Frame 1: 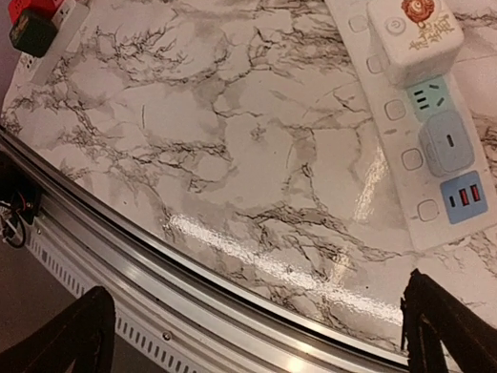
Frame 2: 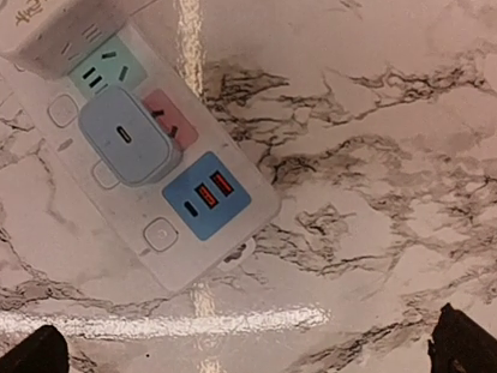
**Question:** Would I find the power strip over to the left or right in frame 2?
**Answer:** Left.

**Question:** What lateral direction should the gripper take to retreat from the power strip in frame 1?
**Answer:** Left.

